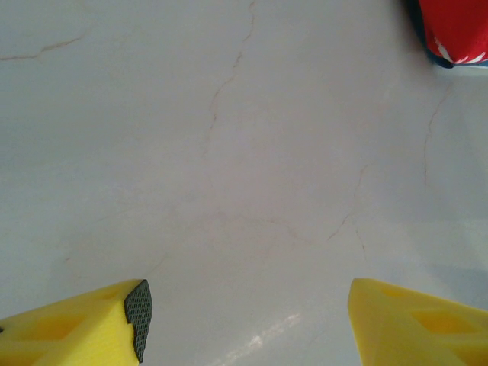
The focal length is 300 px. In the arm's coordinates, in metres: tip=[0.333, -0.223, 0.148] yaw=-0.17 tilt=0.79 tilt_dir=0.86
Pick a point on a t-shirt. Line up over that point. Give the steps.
T-shirt: at (457, 30)
Where the gripper would land: (163, 267)
Error right in the picture ≈ 0.284 m
Error up in the picture ≈ 0.235 m
Picture right, in the arm's axes = (cos(yaw), sin(yaw)) = (cos(-0.17), sin(-0.17)) = (0.986, -0.169)
Picture up, in the arm's axes = (-sin(yaw), cos(yaw)) = (0.169, 0.986)
Move = error right * picture right + error up * picture up = 0.284 * (0.986, -0.169) + 0.235 * (0.169, 0.986) = (0.320, 0.184) m
Target = tip + move = (0.333, -0.223) + (0.320, 0.184) = (0.653, -0.039) m
Distance to move = sqrt(0.320^2 + 0.184^2) = 0.369 m
Lined up before moving (within 0.02 m)? 0.369 >= 0.02, so no
